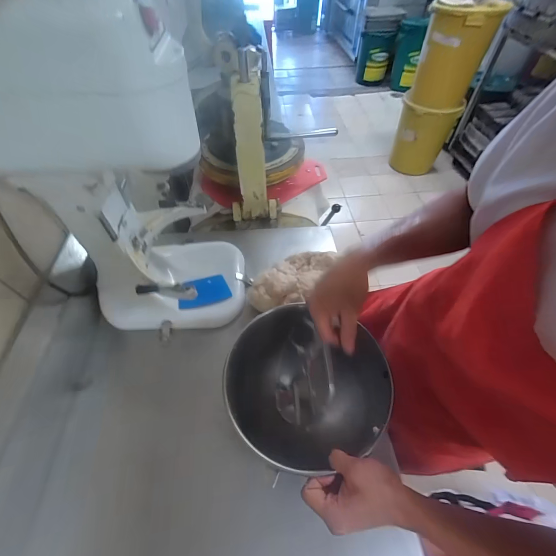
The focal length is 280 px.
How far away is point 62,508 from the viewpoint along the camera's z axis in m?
0.510

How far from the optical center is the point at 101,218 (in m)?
0.499

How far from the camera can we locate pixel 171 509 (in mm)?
581

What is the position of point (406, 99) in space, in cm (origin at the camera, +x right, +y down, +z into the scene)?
(95.1, -131.5, 206.6)

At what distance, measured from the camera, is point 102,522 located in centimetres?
53.9

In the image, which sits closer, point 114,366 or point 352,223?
point 114,366

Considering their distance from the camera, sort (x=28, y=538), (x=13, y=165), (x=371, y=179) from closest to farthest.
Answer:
1. (x=13, y=165)
2. (x=28, y=538)
3. (x=371, y=179)

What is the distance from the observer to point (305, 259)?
74.0 cm

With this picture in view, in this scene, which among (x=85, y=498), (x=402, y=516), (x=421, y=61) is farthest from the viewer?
(x=421, y=61)

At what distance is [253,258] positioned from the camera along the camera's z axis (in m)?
0.818

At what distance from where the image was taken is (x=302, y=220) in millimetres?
1054

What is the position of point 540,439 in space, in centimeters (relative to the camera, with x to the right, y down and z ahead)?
(22.7, 13.9, 24.1)

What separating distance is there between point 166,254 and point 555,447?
2.615 feet

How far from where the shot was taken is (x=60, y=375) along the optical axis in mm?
594

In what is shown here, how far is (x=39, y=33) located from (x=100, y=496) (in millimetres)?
745

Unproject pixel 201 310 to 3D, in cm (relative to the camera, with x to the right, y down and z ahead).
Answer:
(-19.1, 8.1, 69.7)

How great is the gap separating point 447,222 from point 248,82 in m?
0.679

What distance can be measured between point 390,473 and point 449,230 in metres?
0.323

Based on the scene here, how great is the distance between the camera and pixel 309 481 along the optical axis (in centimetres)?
32.9

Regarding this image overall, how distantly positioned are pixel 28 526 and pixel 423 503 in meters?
0.616

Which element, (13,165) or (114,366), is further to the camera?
(114,366)

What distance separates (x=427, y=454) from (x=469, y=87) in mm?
2561

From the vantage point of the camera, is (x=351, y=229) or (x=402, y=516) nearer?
(x=402, y=516)
